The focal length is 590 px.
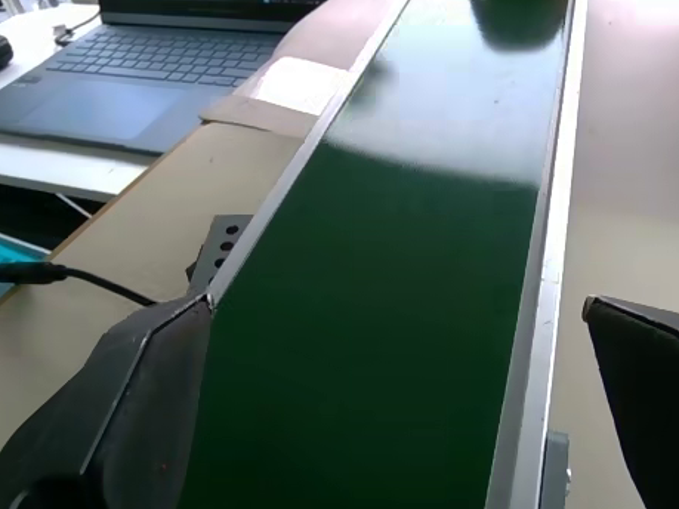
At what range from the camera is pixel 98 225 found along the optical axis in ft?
0.957

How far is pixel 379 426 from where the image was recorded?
12.0 centimetres

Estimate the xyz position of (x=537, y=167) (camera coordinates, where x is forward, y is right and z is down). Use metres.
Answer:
(0.180, 0.061, -0.027)

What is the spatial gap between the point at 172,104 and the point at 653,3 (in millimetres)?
410

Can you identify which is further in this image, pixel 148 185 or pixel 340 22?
pixel 340 22

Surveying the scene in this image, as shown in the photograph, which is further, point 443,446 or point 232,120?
point 232,120

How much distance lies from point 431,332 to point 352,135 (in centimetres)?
8.6

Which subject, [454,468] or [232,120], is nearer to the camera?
[454,468]

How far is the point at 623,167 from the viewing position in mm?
306

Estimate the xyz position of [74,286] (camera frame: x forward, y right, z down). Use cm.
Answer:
(26.1, -11.8, 1.4)

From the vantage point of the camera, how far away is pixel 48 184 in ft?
1.587

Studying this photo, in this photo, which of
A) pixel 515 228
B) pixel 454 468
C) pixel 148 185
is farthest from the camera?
pixel 148 185

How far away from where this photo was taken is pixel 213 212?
0.293 m

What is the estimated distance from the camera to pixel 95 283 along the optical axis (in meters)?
0.242

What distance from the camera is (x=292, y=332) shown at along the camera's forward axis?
13.9cm

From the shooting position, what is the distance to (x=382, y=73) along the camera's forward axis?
0.746 ft

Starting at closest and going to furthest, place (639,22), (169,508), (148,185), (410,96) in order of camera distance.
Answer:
1. (169,508)
2. (410,96)
3. (148,185)
4. (639,22)

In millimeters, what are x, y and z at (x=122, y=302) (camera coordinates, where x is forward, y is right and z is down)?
(252, -94, 21)

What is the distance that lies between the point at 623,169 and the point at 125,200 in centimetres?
26.1

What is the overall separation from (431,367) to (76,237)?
0.218 metres

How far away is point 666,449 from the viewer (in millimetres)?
77

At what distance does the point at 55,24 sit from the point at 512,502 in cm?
79.7

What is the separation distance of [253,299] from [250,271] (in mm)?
11
